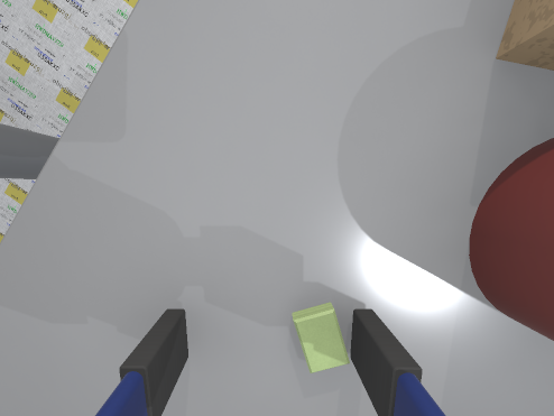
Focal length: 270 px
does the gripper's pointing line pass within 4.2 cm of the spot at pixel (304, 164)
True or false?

false

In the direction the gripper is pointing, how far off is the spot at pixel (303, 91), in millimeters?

Something like 6 mm.

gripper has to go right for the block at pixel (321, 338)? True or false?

true

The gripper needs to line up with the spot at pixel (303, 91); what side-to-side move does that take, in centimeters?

Around 1.3 cm right.

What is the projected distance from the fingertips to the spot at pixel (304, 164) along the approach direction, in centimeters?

About 0.5 cm, forward only.

